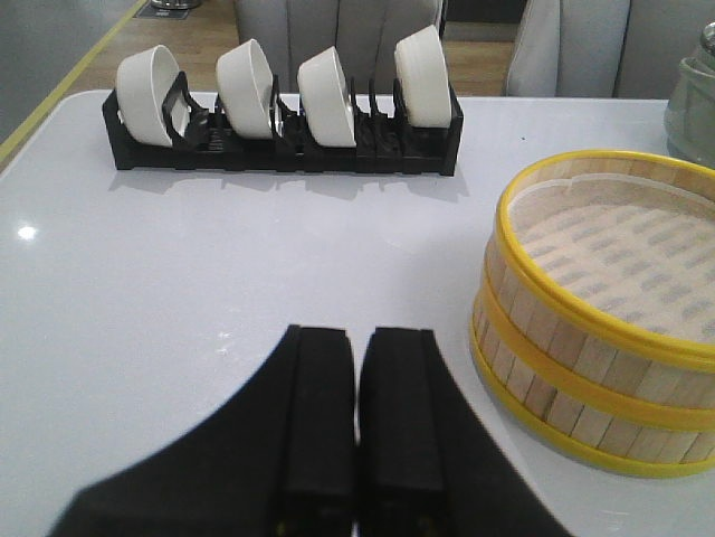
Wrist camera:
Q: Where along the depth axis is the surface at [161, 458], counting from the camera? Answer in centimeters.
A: ~7.1 cm
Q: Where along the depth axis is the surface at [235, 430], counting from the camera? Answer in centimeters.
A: ~7.8 cm
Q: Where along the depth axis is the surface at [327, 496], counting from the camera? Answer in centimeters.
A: ~7.2 cm
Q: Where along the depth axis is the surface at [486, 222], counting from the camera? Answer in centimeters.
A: ~60.2 cm
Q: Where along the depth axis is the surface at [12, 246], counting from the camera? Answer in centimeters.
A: ~52.9 cm
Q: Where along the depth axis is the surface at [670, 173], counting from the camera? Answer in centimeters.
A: ~45.6 cm
